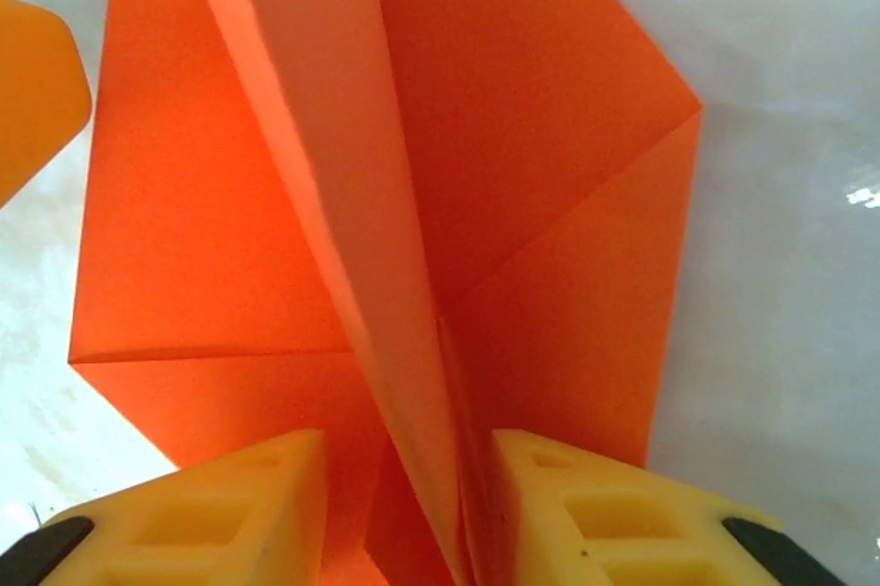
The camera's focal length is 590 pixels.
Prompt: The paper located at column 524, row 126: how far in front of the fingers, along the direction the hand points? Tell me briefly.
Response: About 1.7 cm, forward only.

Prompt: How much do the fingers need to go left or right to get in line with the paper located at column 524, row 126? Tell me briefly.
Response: 1.7 cm right, approximately.

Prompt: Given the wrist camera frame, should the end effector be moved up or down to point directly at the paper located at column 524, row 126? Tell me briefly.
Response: Up, as the camera sees it.

